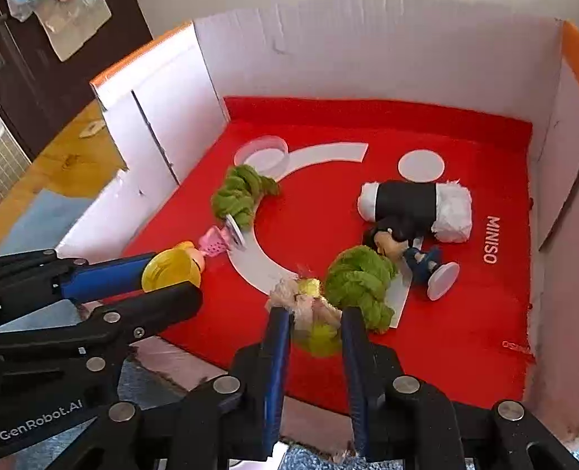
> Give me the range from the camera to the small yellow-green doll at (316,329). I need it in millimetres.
108 millimetres
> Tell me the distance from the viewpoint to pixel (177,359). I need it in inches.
6.0 inches
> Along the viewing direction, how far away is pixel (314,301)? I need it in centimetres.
11.1 centimetres
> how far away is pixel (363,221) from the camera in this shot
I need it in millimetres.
189 millimetres
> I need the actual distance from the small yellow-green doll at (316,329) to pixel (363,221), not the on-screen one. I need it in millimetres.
95 millimetres
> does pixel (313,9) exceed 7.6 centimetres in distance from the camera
Yes
